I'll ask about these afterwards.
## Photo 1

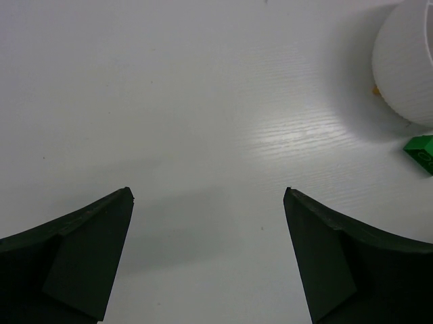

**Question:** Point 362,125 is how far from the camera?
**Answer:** 30.0cm

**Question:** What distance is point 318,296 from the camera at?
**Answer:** 10.0cm

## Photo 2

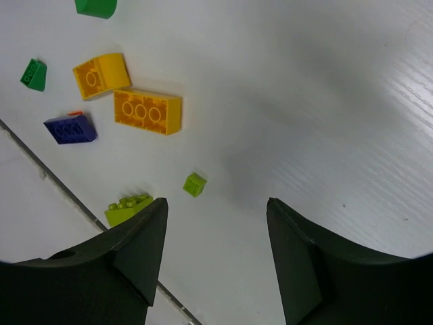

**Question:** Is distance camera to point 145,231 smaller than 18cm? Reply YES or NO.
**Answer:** YES

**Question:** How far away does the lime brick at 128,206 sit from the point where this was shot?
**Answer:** 28.1cm

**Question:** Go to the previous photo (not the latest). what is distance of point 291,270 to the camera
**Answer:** 30.1cm

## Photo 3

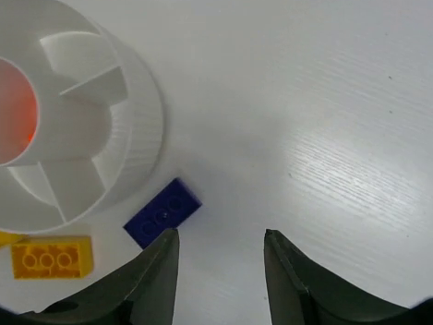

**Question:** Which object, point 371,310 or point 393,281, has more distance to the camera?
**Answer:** Point 393,281

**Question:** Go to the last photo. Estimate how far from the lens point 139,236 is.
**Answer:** 30.9cm

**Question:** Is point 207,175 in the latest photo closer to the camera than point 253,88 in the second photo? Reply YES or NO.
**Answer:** NO

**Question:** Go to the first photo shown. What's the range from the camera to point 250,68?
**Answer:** 29.9cm

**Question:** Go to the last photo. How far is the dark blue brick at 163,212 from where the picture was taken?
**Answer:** 30.6cm

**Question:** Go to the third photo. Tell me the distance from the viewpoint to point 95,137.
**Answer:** 29.2cm

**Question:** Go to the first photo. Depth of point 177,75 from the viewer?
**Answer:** 29.9cm

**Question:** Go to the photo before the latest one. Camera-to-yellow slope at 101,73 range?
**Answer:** 24.9cm

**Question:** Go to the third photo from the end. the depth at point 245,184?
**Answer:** 30.0cm

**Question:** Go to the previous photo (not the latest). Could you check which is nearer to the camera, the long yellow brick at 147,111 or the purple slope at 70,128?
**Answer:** The long yellow brick

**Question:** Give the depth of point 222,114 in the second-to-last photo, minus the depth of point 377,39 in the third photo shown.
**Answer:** -5.6cm

